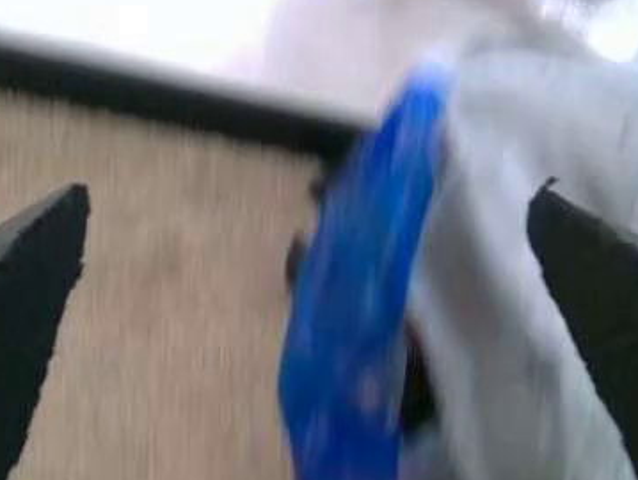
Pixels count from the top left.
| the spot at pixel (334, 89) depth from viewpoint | 59.4 centimeters |
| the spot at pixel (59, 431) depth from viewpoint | 39.4 centimeters |
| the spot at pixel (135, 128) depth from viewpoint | 56.6 centimeters |
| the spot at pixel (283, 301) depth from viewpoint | 53.3 centimeters |
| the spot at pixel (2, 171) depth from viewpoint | 48.5 centimeters |
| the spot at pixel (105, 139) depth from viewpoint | 54.7 centimeters |
